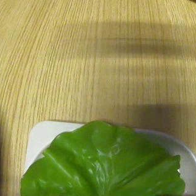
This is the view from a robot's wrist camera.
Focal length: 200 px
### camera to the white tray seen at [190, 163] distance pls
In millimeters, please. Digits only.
143

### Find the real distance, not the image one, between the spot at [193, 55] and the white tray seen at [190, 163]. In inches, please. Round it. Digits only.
5

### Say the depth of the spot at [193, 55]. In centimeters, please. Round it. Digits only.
19

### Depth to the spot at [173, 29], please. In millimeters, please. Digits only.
204

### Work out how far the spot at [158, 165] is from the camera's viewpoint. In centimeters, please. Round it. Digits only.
13

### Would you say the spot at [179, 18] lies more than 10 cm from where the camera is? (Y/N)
Y

